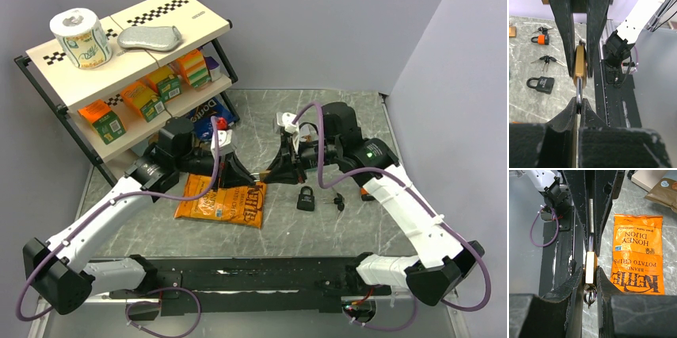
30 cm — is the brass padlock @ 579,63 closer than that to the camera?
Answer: yep
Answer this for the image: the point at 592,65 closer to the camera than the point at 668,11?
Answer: yep
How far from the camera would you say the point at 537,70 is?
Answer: 49.3 cm
